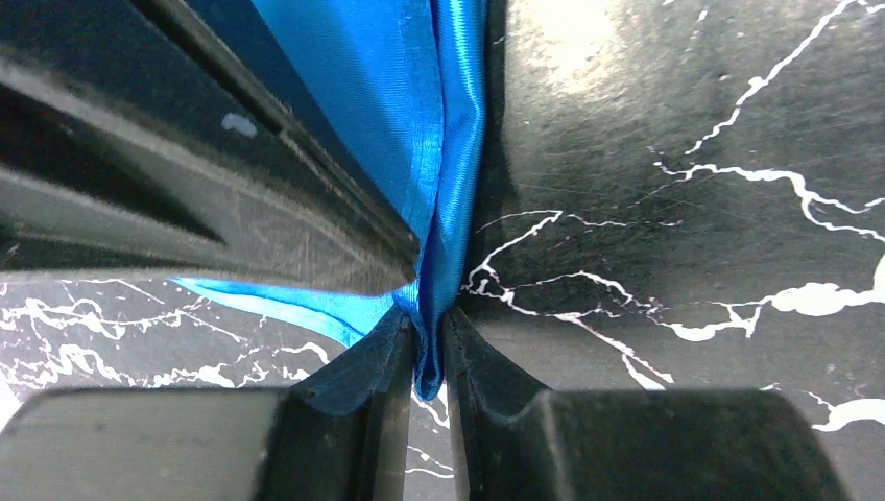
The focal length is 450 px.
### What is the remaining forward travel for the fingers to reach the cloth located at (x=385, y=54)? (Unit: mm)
36 millimetres

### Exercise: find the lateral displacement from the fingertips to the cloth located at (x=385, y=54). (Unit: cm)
Left: 1 centimetre

